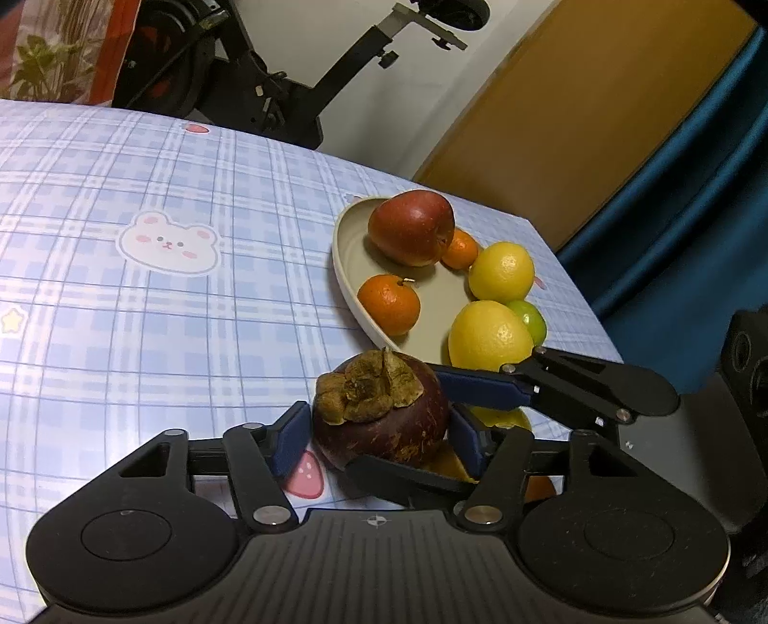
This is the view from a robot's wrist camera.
### To bring the camera into contact with one of the dark purple mangosteen or the red apple, which needs less travel?
The dark purple mangosteen.

### Suppose a lens blur is added that grows stronger with distance from the camera. Which of the dark purple mangosteen or the red apple would be more blurred?
The red apple.

